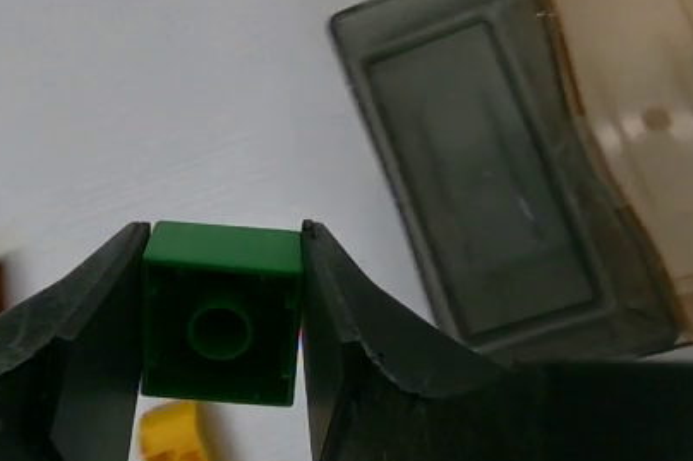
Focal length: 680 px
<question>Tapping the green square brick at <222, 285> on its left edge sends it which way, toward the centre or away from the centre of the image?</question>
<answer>toward the centre</answer>
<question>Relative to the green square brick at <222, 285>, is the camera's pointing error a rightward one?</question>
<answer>yes</answer>
